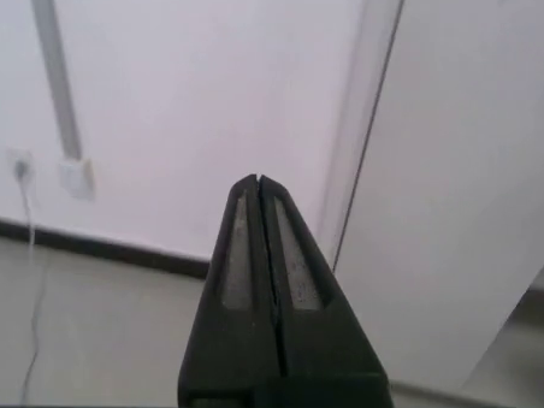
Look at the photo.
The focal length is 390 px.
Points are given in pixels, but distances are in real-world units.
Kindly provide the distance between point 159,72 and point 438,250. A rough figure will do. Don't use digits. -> fifty-two centimetres
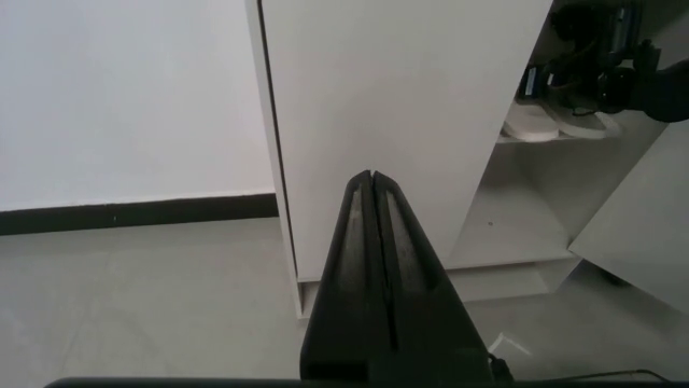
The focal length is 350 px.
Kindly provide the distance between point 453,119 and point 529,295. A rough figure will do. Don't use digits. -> forty-six centimetres
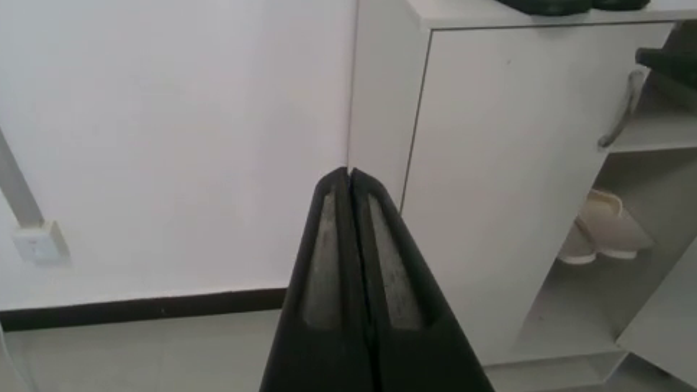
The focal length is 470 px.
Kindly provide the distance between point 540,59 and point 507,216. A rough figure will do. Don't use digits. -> twenty centimetres
